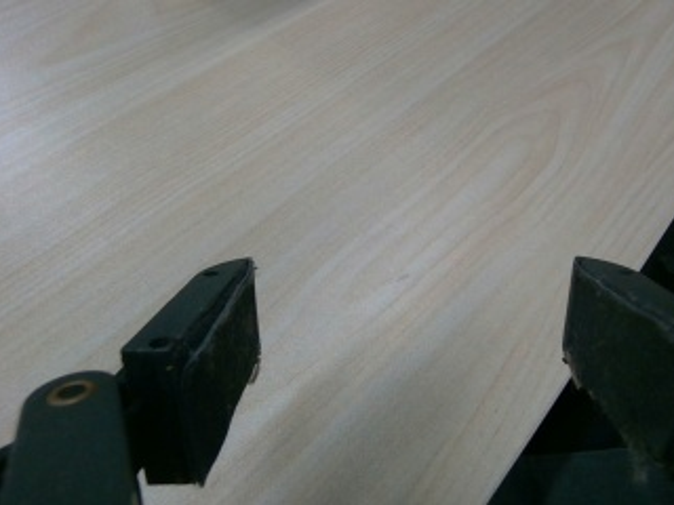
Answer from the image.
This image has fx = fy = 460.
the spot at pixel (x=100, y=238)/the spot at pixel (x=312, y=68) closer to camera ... the spot at pixel (x=100, y=238)
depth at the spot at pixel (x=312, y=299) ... 148 millimetres
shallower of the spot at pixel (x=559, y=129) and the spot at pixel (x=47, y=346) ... the spot at pixel (x=47, y=346)
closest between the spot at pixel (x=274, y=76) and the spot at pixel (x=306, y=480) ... the spot at pixel (x=306, y=480)
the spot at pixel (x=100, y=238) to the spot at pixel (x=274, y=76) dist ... 102 millimetres
